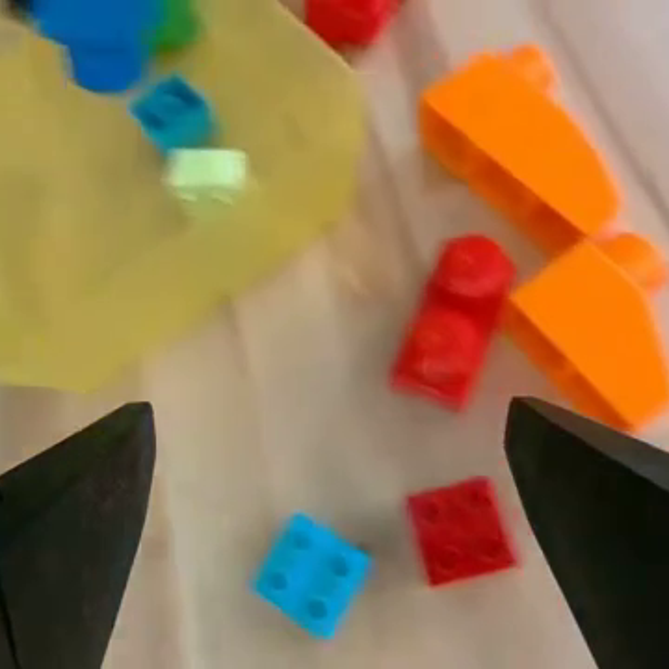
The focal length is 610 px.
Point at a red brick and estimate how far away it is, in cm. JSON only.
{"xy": [450, 320], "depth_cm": 21.8}
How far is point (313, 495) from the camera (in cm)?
24.3
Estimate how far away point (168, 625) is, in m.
0.237
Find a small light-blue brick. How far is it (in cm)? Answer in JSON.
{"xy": [309, 571], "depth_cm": 21.3}
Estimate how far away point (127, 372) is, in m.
0.280
